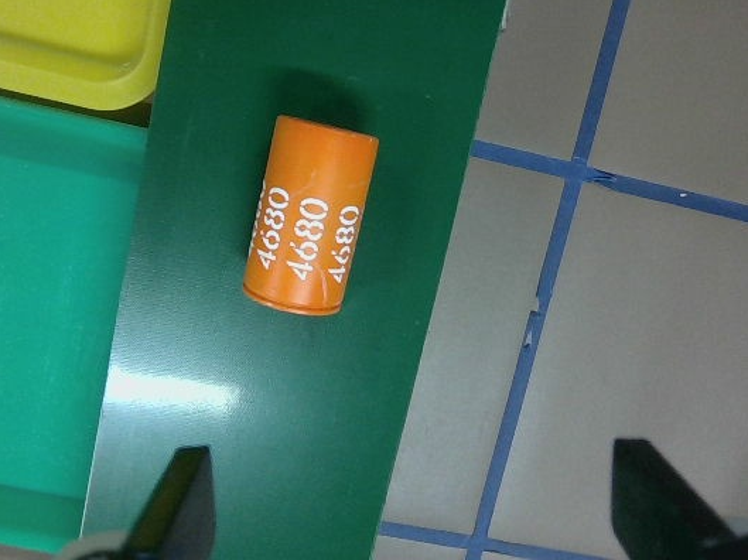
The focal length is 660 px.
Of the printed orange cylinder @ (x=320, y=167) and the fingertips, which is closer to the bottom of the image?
The fingertips.
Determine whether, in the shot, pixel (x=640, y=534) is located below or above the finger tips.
Below.
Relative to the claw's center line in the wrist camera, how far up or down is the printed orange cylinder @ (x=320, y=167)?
Up by 6.7 cm.
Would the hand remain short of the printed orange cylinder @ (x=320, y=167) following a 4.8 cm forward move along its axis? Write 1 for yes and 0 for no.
1
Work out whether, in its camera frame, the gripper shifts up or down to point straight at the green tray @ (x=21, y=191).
Up.
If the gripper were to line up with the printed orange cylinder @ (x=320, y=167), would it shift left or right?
Left.
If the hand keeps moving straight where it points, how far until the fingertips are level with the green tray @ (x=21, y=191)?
21.6 cm.
